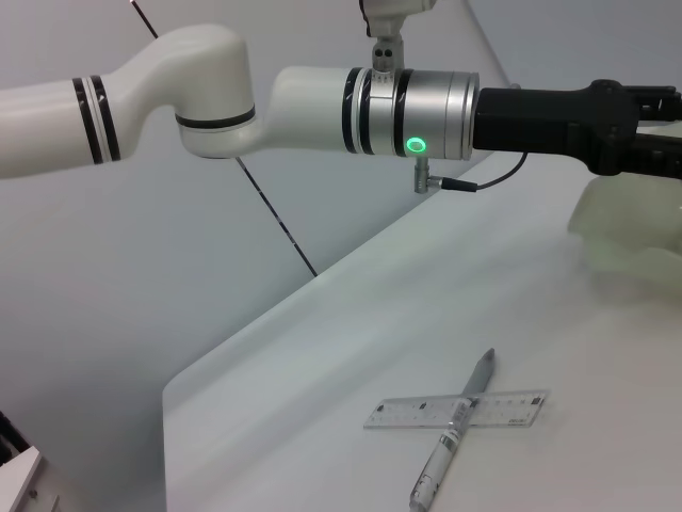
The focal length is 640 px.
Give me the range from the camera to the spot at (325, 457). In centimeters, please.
Roughly 47.9 cm
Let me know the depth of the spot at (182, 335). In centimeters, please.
Roughly 83.0 cm
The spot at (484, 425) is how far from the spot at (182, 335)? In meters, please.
Roughly 0.517 m
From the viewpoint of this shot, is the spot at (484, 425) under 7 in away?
No
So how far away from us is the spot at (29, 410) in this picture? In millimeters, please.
Roughly 783 mm
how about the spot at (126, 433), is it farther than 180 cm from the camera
No
